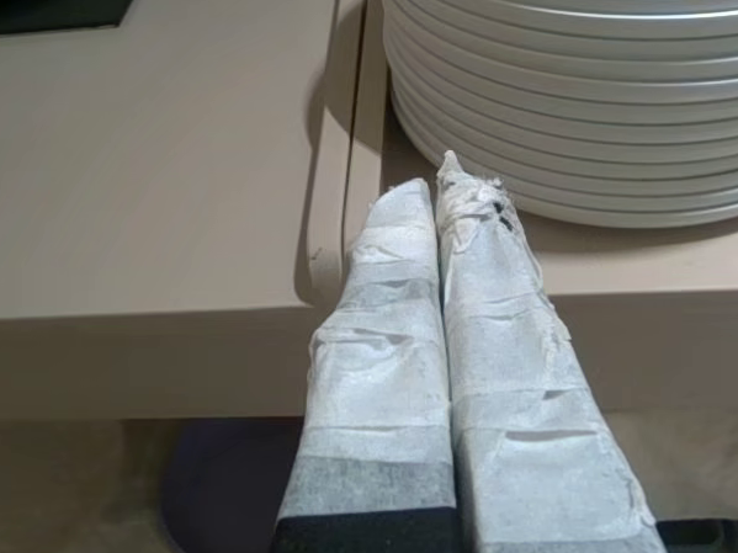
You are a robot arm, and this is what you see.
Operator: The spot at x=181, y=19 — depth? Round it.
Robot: It's 21 inches away.
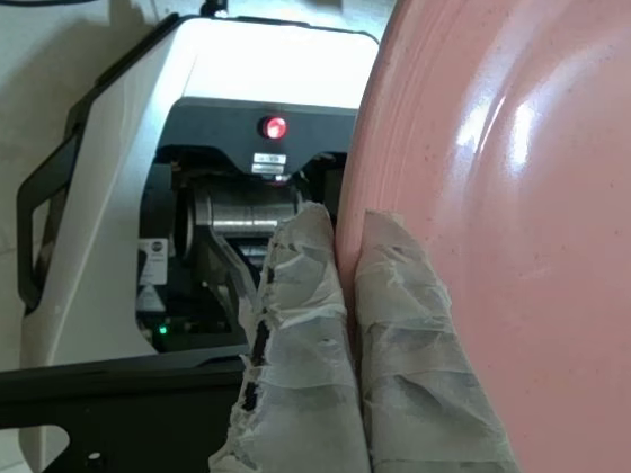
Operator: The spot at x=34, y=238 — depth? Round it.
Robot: It's 34 inches away.
